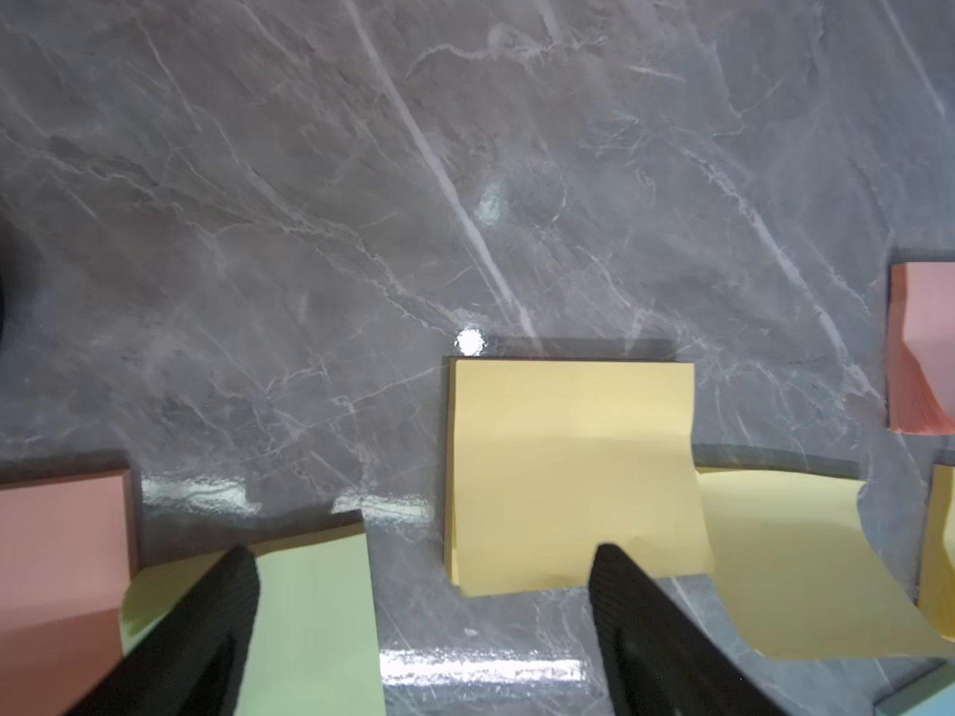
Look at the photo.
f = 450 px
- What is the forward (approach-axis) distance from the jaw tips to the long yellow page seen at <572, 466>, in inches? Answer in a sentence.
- To be level with the long yellow page seen at <572, 466>, the gripper must still advance 2.7 inches.
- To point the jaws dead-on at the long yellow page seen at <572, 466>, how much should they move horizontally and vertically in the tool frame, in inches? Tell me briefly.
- Go 2.2 inches to the right and 1.5 inches down.
